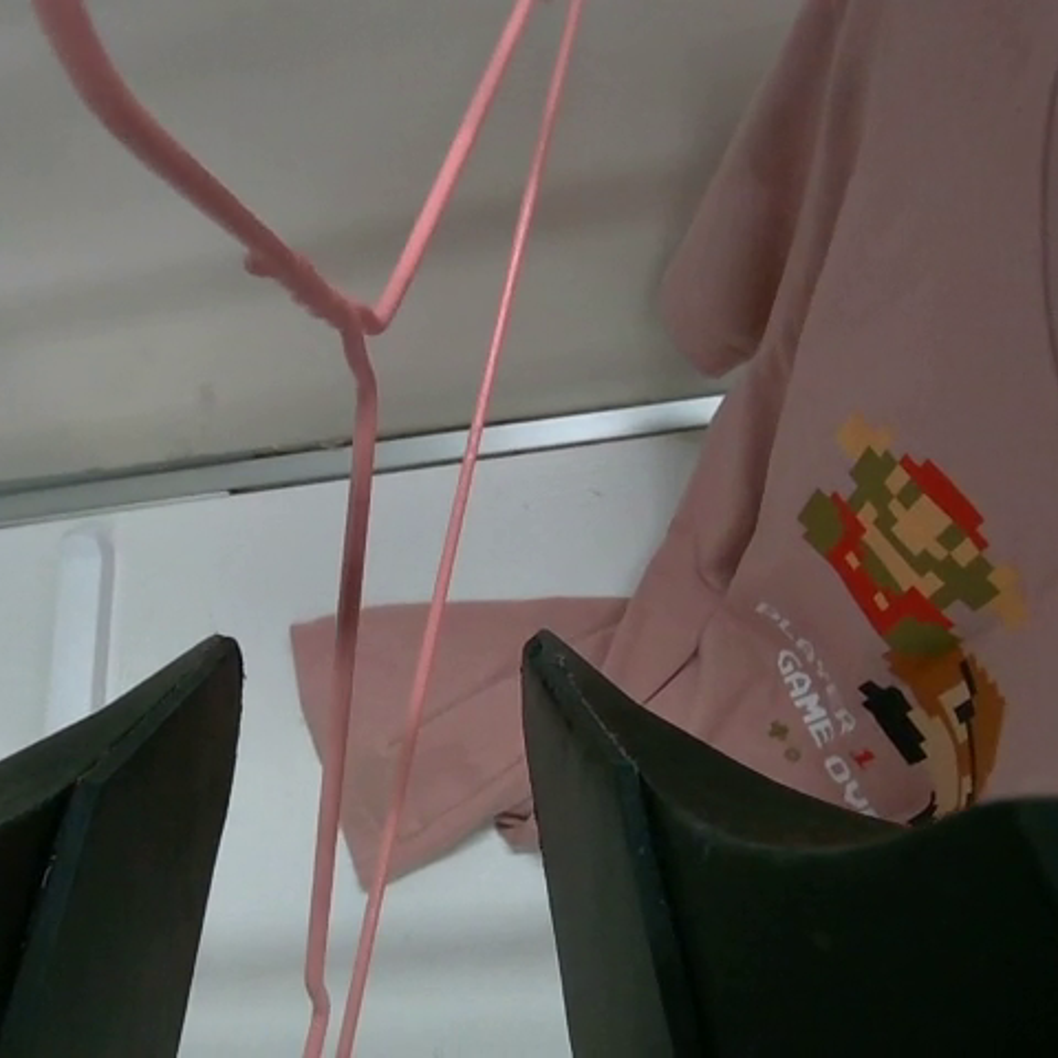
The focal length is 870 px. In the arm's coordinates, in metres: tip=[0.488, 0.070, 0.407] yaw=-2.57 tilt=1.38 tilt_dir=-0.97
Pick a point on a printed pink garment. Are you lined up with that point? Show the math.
Printed pink garment: at (869, 611)
Where the gripper would land, going straight down: (532, 894)
Gap right in the picture ≈ 0.161 m
Gap up in the picture ≈ 0.094 m
Picture right, in the arm's axes = (cos(yaw), sin(yaw)) = (cos(-2.57), sin(-2.57)) = (-0.841, -0.541)
Picture up, in the arm's axes = (-sin(yaw), cos(yaw)) = (0.541, -0.841)
Move = gap right × picture right + gap up × picture up = 0.161 × (-0.841, -0.541) + 0.094 × (0.541, -0.841) = (-0.085, -0.166) m
Goal = tip + move = (0.488, 0.070) + (-0.085, -0.166) = (0.403, -0.096) m
Distance to move = √((-0.085)² + (-0.166)²) = 0.186 m
Lined up (within 0.02 m)? 0.186 ≥ 0.02, so no
